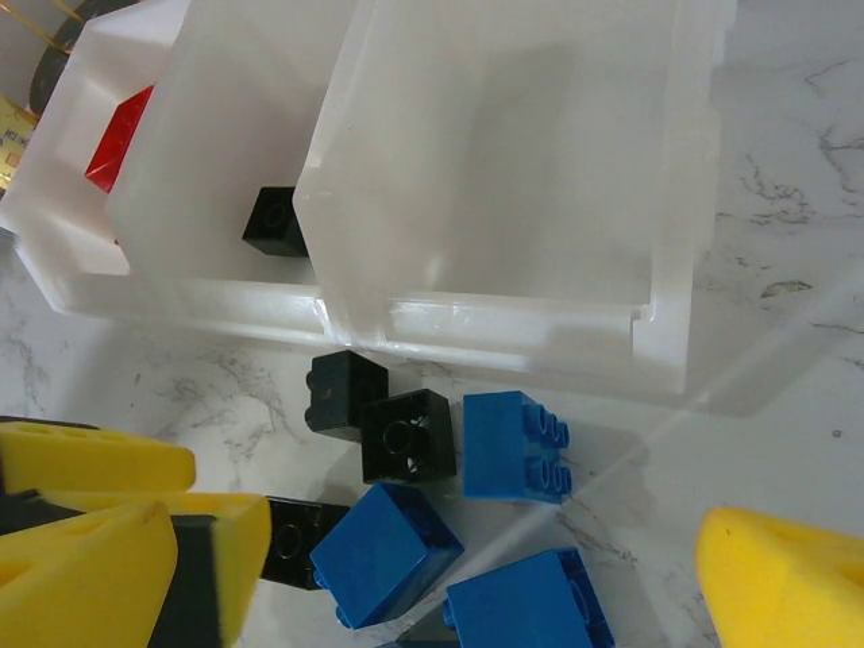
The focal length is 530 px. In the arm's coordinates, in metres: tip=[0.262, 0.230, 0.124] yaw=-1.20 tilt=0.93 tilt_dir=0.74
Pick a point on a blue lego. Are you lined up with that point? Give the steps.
Blue lego: at (537, 601)
Spot straight below the gripper: (564, 545)
Offset right in the image ≈ -0.006 m
Offset up in the image ≈ -0.016 m
Image right, in the arm's axes = (cos(yaw), sin(yaw)) = (cos(-1.20), sin(-1.20)) = (0.362, -0.932)
Image up, in the arm's axes = (-sin(yaw), cos(yaw)) = (0.932, 0.362)
Move = offset right * image right + offset up * image up = -0.006 * (0.362, -0.932) + (-0.016) * (0.932, 0.362) = (-0.017, 0.000) m
Target = tip + move = (0.262, 0.230) + (-0.017, 0.000) = (0.245, 0.230) m
Distance to move = sqrt((-0.017)^2 + 0.000^2) = 0.017 m
Lined up (within 0.02 m)? 0.017 < 0.02, so yes
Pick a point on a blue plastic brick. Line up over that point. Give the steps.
Blue plastic brick: at (392, 547)
Spot straight below the gripper: (564, 545)
Offset right in the image ≈ -0.056 m
Offset up in the image ≈ -0.001 m
Image right, in the arm's axes = (cos(yaw), sin(yaw)) = (cos(-1.20), sin(-1.20)) = (0.362, -0.932)
Image up, in the arm's axes = (-sin(yaw), cos(yaw)) = (0.932, 0.362)
Move = offset right * image right + offset up * image up = -0.056 * (0.362, -0.932) + (-0.001) * (0.932, 0.362) = (-0.021, 0.052) m
Target = tip + move = (0.262, 0.230) + (-0.021, 0.052) = (0.241, 0.282) m
Distance to move = sqrt((-0.021)^2 + 0.052^2) = 0.056 m
Lined up to begin with (within 0.02 m)? 0.056 >= 0.02, so no
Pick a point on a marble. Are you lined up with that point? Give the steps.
Marble: at (763, 432)
Spot straight below the gripper: (564, 545)
Offset right in the image ≈ 0.063 m
Offset up in the image ≈ 0.033 m
Image right, in the arm's axes = (cos(yaw), sin(yaw)) = (cos(-1.20), sin(-1.20)) = (0.362, -0.932)
Image up, in the arm's axes = (-sin(yaw), cos(yaw)) = (0.932, 0.362)
Move = offset right * image right + offset up * image up = 0.063 * (0.362, -0.932) + 0.033 * (0.932, 0.362) = (0.054, -0.047) m
Target = tip + move = (0.262, 0.230) + (0.054, -0.047) = (0.316, 0.183) m
Distance to move = sqrt(0.054^2 + (-0.047)^2) = 0.072 m
Lined up (within 0.02 m)? 0.072 >= 0.02, so no
